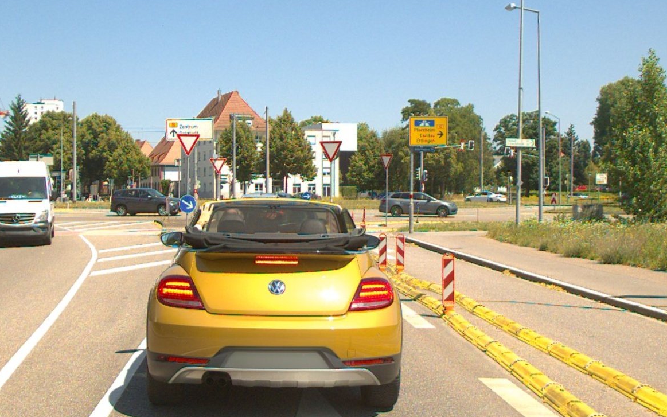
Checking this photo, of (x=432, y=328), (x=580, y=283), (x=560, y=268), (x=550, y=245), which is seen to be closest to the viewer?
(x=432, y=328)

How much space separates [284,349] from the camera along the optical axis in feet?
19.0

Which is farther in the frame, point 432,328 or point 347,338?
point 432,328

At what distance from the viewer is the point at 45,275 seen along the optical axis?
17.6 meters

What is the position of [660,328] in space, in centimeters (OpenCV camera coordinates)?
(381, 133, 1105)

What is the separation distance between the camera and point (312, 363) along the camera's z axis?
19.0 ft

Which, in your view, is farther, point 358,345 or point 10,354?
point 10,354

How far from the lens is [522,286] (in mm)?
16013

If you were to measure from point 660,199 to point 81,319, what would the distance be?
27659 mm

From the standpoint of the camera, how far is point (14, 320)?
11137mm

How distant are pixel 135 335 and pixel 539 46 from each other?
3708 centimetres

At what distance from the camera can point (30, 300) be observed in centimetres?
1323

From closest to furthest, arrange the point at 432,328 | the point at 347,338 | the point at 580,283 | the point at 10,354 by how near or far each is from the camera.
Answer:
the point at 347,338, the point at 10,354, the point at 432,328, the point at 580,283

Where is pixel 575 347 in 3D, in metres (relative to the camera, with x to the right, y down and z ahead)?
(2.35, 1.29, 9.17)

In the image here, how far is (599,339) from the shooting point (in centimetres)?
1012

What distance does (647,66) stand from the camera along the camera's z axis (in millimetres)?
34729

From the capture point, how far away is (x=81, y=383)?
731 centimetres

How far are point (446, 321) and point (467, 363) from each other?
2.86 meters

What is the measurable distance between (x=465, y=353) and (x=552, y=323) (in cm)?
251

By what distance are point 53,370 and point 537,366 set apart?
4113 mm

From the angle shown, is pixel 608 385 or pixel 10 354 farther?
pixel 10 354

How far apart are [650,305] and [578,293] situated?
2259mm

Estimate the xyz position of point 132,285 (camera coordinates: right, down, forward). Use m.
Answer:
(-3.34, 1.22, 15.26)
